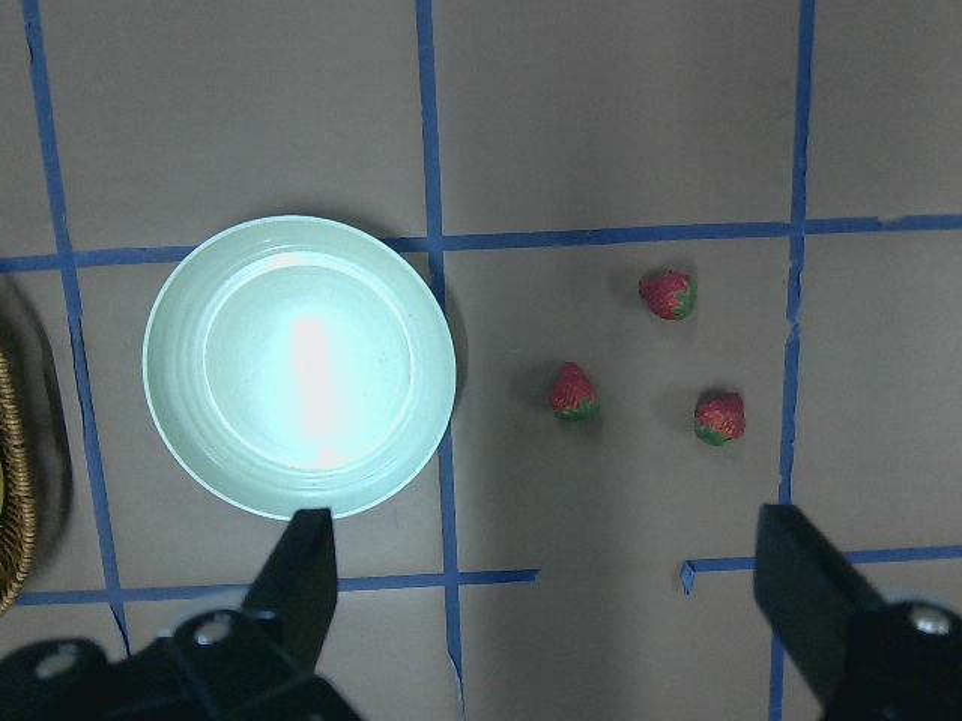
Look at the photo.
- How distant is the pale green plate near (298,352) from the gripper fingertips? Reply in plain English.
- Distance from the fingertips to the pale green plate near (298,352): 33.4 cm.
